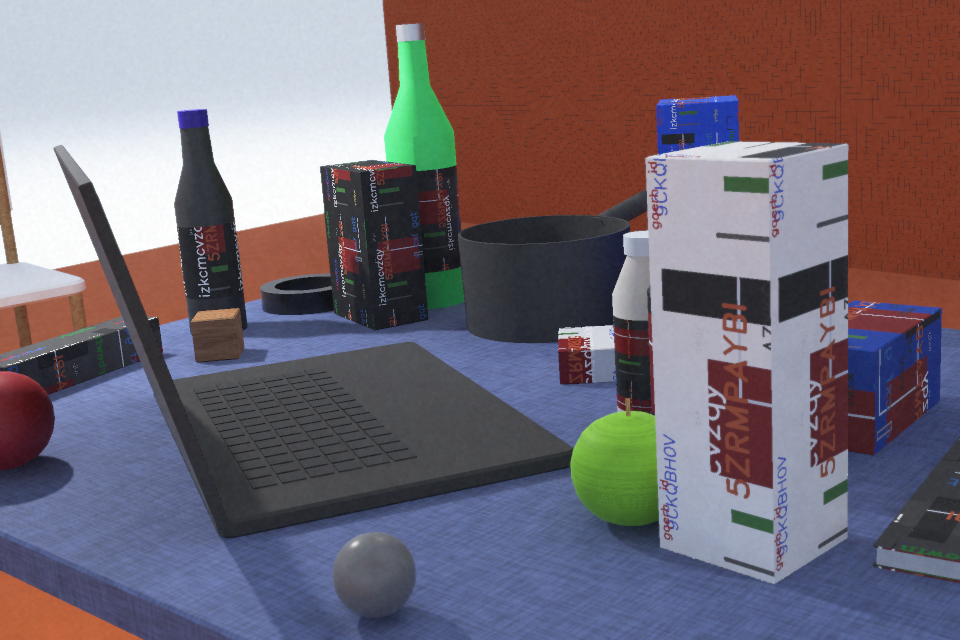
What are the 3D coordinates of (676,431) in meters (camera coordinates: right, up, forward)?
(0.105, -0.060, 0.642)

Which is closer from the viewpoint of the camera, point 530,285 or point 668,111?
point 668,111

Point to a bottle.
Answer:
[434,163]

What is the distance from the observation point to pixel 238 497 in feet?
2.484

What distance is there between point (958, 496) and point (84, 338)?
30.55 inches

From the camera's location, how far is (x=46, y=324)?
435.3 centimetres

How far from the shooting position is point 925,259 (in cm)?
409.9

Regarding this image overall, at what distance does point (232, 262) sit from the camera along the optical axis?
4.074 feet

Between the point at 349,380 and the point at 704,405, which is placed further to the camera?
the point at 349,380

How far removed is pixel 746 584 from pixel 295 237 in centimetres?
545.3

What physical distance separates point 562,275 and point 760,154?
52.2 centimetres

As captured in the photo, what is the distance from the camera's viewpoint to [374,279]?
121.0 centimetres

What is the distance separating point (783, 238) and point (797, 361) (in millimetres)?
66

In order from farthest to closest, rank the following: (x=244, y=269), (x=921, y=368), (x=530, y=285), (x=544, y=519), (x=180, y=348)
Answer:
(x=244, y=269) > (x=180, y=348) > (x=530, y=285) > (x=921, y=368) > (x=544, y=519)

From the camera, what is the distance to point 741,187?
0.579 meters

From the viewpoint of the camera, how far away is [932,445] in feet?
2.606

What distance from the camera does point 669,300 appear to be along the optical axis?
0.626m

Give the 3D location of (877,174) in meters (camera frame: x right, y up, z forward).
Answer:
(1.386, 0.507, 4.175)
